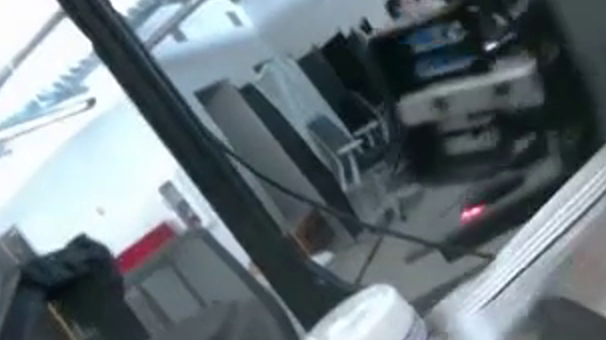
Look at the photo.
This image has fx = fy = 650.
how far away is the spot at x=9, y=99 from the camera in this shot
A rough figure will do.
approximately 5.1 m
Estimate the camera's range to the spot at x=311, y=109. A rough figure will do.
approximately 5.7 m
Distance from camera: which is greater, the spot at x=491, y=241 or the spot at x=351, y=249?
the spot at x=351, y=249
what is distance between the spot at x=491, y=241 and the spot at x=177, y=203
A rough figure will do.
approximately 4.2 m
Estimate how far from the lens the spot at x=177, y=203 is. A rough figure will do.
approximately 5.1 m
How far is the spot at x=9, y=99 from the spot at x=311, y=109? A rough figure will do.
approximately 2.4 m
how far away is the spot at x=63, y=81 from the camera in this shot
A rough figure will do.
approximately 5.1 m
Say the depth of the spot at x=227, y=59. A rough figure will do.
approximately 5.7 m
